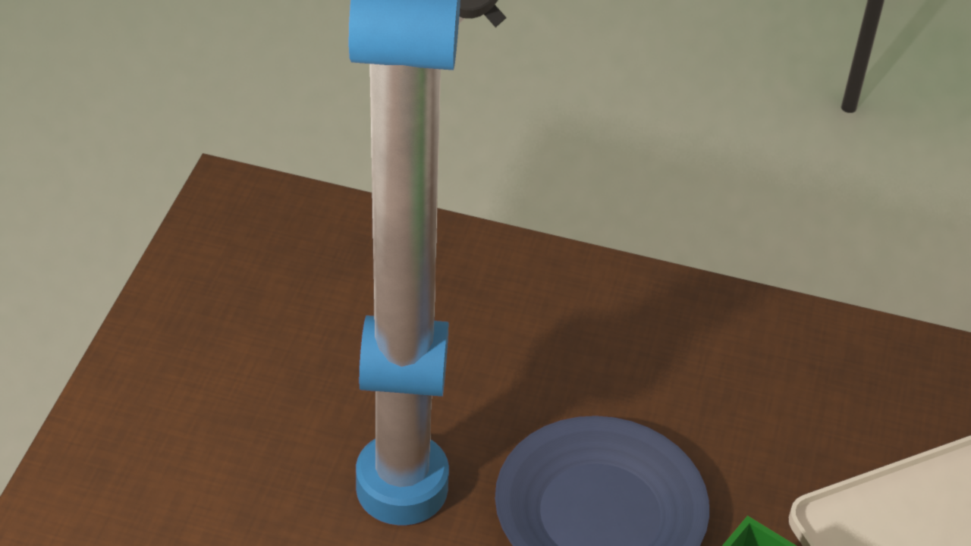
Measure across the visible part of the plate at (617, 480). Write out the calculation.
Actual size ≈ 17.3 cm
Endpoints: (497, 480), (702, 480)
Size in the image = 702 − 497 = 205 px
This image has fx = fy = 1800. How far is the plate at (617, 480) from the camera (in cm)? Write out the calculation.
Distance from the camera = focal length × actual size / size in the image = 1800 × 17.3 / 205 = 151.9 cm
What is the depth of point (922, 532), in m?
1.511
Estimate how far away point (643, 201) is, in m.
3.004
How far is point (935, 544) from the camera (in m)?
1.504
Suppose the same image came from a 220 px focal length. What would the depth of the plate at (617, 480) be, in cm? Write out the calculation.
Distance from the camera = focal length × actual size / size in the image = 220 × 17.3 / 205 = 18.6 cm
